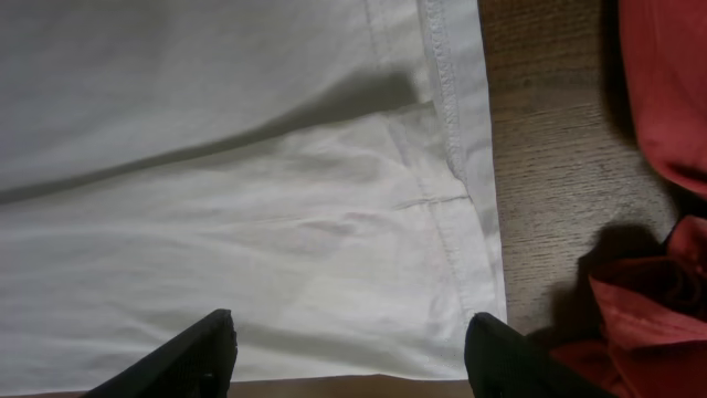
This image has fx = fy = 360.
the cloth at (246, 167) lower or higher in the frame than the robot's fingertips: higher
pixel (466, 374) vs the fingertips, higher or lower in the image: lower
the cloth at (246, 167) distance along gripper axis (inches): 4.1
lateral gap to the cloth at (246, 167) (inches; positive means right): -2.1
